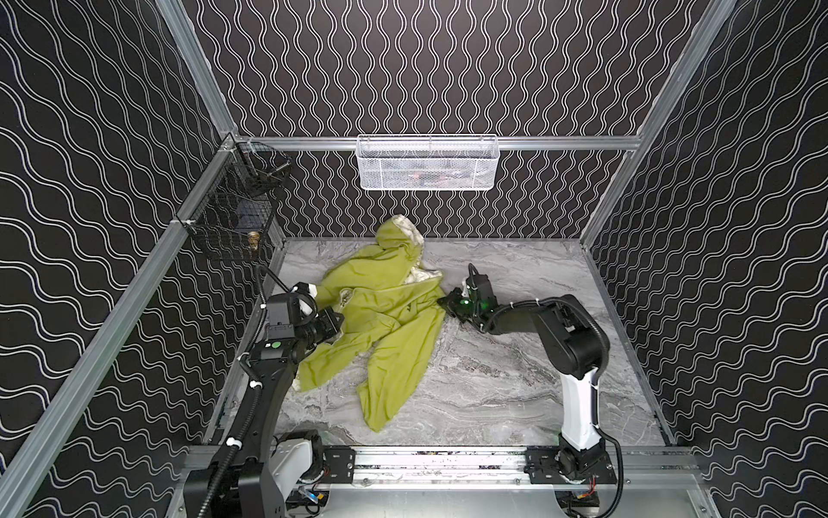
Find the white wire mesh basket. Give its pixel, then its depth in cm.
(467, 166), 96.0 cm
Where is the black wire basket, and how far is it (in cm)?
(231, 212), 94.9 cm
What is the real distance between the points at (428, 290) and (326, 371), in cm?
38.3
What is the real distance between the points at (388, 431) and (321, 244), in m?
0.704
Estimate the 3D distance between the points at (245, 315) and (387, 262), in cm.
48.7
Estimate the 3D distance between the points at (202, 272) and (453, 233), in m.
0.826
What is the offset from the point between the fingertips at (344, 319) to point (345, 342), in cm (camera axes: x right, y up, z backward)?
-1.7, -8.0, -9.4
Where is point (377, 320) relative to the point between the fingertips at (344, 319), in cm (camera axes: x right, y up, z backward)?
7.3, -1.9, -11.2
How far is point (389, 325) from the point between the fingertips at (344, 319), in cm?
15.7
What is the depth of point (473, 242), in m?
1.215
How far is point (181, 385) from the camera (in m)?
0.753
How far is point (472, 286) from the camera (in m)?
0.830
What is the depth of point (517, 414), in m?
0.844
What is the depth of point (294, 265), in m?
1.145
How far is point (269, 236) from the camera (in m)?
1.211
